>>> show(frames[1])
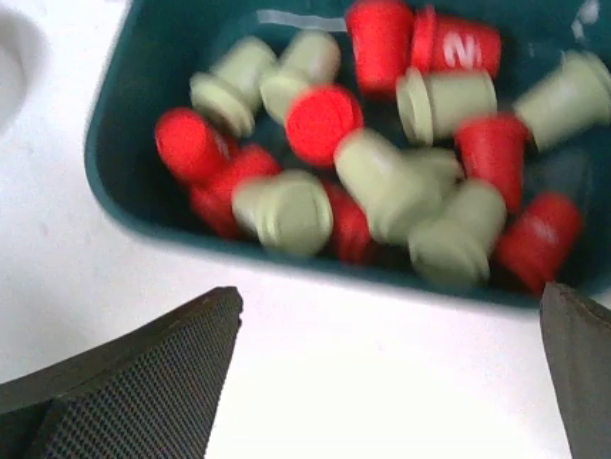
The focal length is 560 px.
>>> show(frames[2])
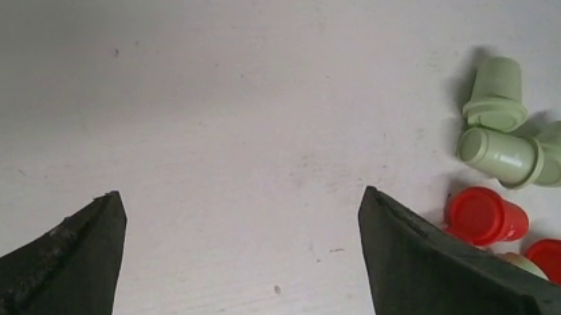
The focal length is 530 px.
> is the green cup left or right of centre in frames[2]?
right
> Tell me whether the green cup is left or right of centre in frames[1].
right
